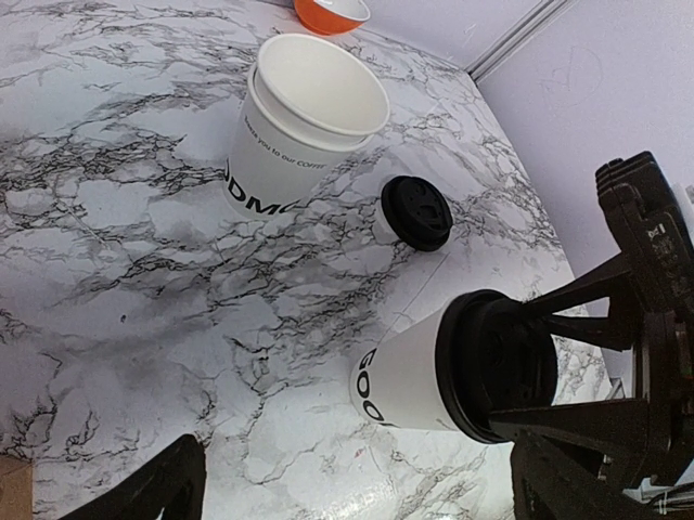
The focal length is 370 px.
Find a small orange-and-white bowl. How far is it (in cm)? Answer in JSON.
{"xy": [323, 16], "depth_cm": 40.1}
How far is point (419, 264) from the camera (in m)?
0.36
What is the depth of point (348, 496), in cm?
23.1
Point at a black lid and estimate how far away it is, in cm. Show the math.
Location: (415, 208)
Edge pixels: (388, 183), (446, 241)
Span in the image = √((446 − 388)² + (241 − 183)²) = 82 px
Real span ≈ 8.7 cm
Distance from the camera = focal length × real span / span in the image = 370 × 8.7 / 82 = 39.3 cm
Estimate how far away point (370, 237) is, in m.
0.34
